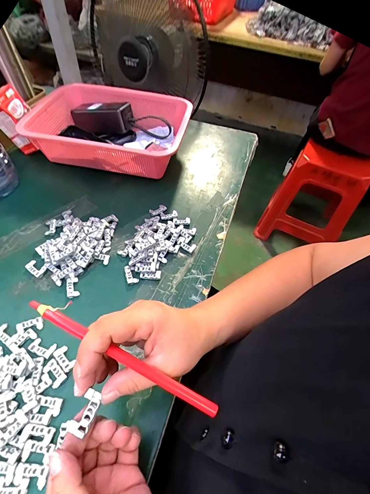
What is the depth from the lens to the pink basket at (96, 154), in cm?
53.8
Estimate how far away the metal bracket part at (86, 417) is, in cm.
19.3
